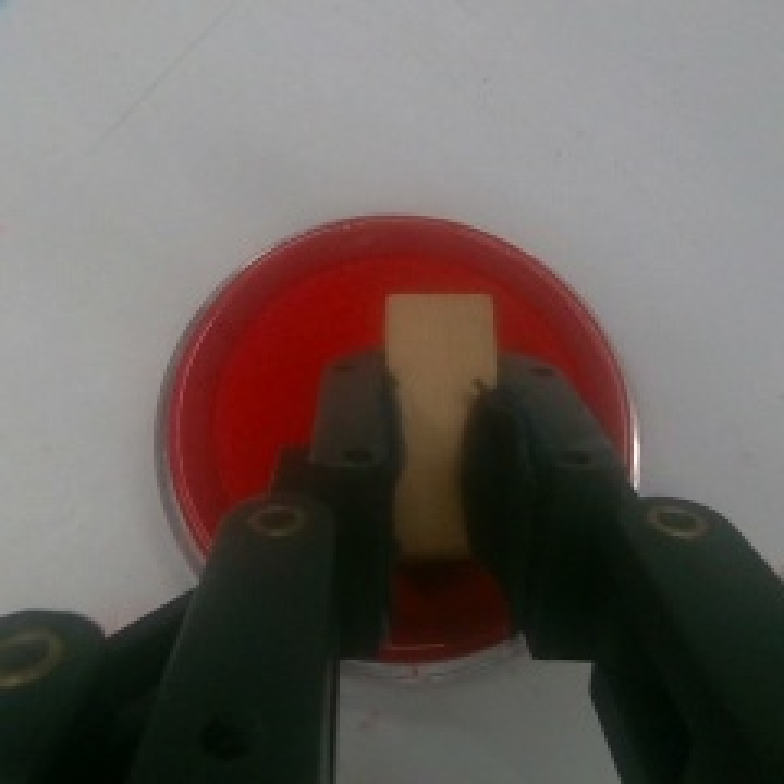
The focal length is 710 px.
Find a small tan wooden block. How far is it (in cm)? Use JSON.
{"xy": [439, 325], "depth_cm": 9.5}
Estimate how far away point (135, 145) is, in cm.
14.9
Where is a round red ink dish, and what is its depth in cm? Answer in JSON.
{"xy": [289, 318], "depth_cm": 12.2}
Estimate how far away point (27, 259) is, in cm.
13.9
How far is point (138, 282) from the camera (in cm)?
13.8
